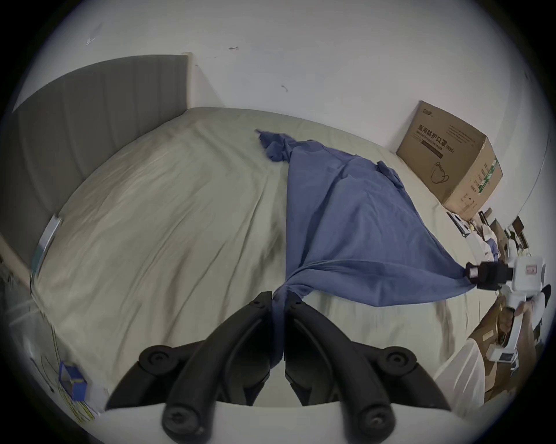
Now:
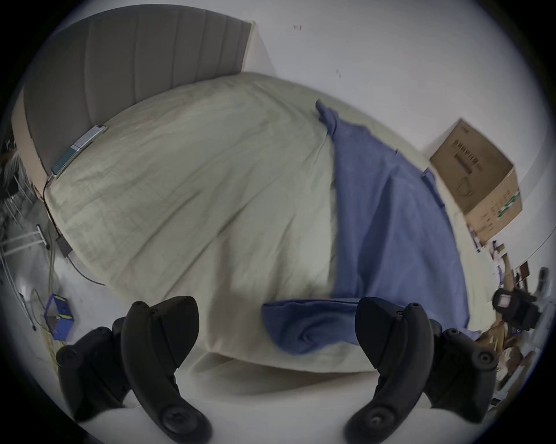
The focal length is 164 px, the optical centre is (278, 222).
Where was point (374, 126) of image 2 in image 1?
[329, 138]
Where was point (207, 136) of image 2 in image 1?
[139, 229]
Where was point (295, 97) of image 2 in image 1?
[237, 132]
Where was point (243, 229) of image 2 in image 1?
[178, 340]
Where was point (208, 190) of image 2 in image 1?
[145, 302]
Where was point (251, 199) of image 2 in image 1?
[180, 307]
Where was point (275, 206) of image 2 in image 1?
[202, 310]
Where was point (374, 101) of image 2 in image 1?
[327, 108]
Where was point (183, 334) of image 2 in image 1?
on the gripper
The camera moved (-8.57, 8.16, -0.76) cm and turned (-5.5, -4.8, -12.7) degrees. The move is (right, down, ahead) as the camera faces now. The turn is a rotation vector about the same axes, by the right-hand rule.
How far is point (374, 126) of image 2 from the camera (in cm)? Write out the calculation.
In image 1: (329, 138)
Lens distortion: too large to triangulate
Depth by eye ≈ 62.1 cm
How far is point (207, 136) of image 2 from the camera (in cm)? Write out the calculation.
In image 1: (139, 229)
Lens distortion: too large to triangulate
Depth by eye ≈ 22.4 cm
